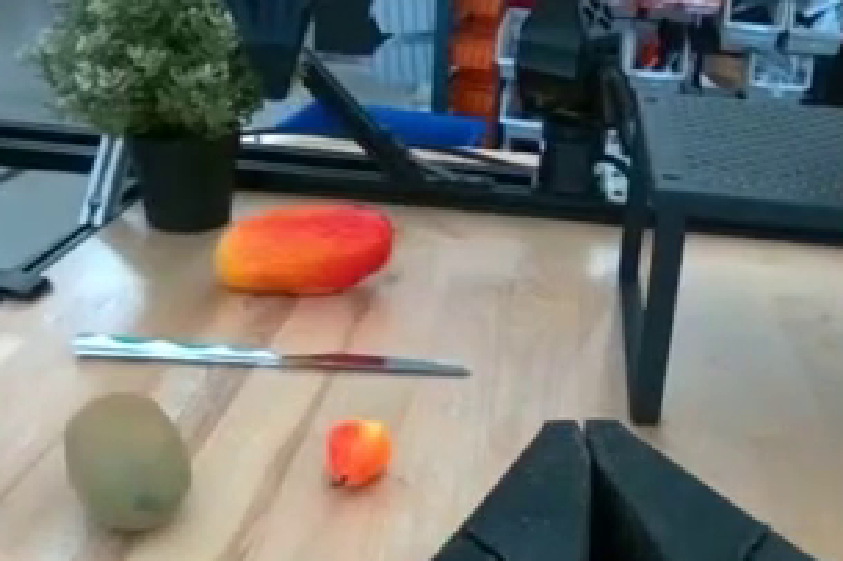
Query: From the viewpoint of someone facing the lens, which side is the brown-green kiwi on when compared to the long red-orange fruit at (305, 247), right or left?
Result: Right
Query: Would the brown-green kiwi need a longer hook than the long red-orange fruit at (305, 247) to pull it in to the camera?
Result: No
Query: In the camera image, which way does the gripper travel when it goes straight from the brown-green kiwi over to the long red-orange fruit at (305, 247): left or right?
Result: Right
Query: Scanning upward from the bottom edge of the image, which of the long red-orange fruit at (305, 247) or the brown-green kiwi do you hit last?
Result: The long red-orange fruit
Query: After mirroring the image left-to-right, which would appear higher, the brown-green kiwi or the long red-orange fruit at (305, 247)?
Result: The long red-orange fruit
Query: For an observer way out past the brown-green kiwi and the long red-orange fruit at (305, 247), facing the camera, which would be the background object, the brown-green kiwi or the long red-orange fruit at (305, 247)?
Result: The brown-green kiwi
